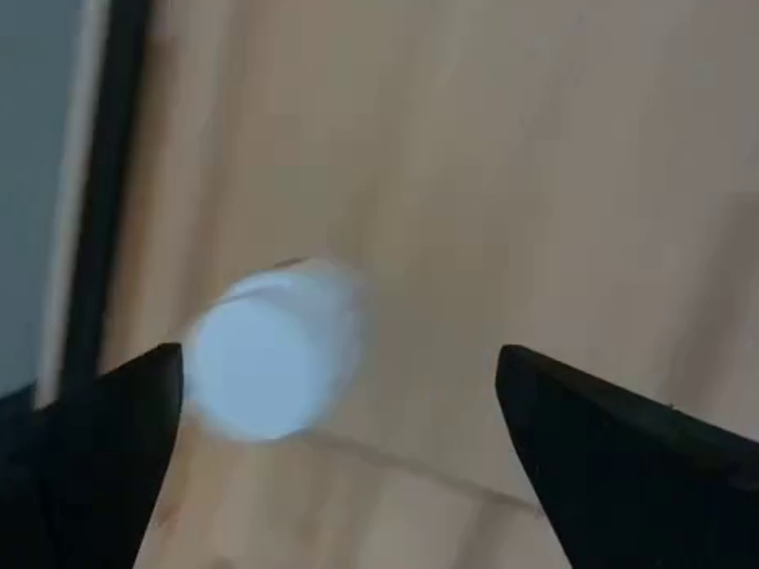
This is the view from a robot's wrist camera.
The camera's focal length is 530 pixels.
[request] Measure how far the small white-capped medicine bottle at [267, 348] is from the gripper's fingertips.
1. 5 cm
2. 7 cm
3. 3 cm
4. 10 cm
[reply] 1
